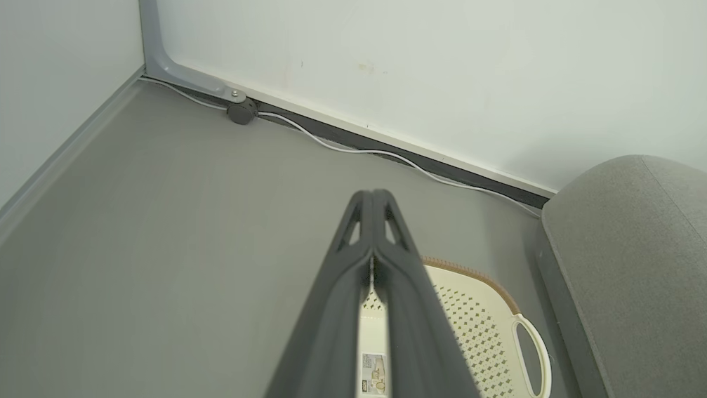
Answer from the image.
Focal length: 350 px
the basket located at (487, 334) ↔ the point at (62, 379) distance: 20.0 inches
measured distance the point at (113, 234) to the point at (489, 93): 25.7 inches
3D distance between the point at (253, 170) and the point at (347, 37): 11.0 inches
